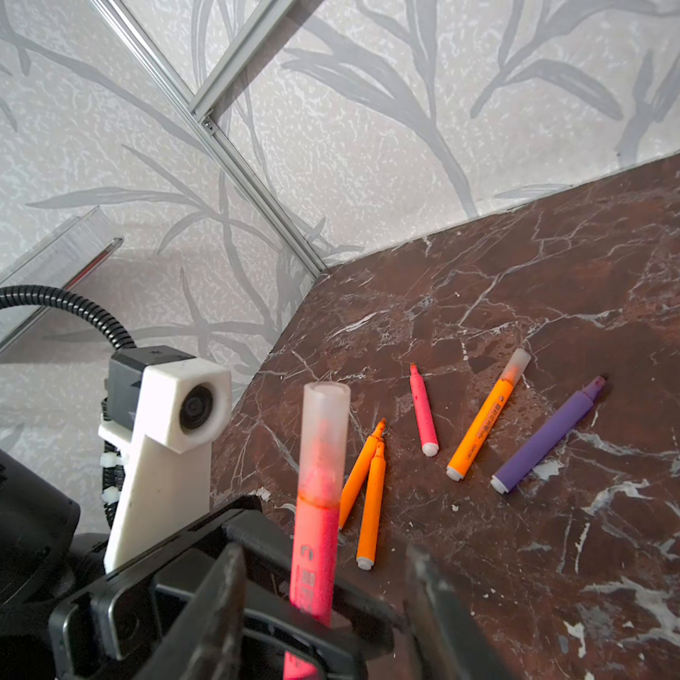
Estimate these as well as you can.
side shift to align with the orange pen at pixel x=475, y=437 (centimeters; positive means right): 14.2
hand lateral shift for the purple pen at pixel x=565, y=419 (centimeters; use signs: + is right): 19.7
distance, fingertips to the pale pinkish pen cap at pixel x=323, y=437 (centimeters): 3.7
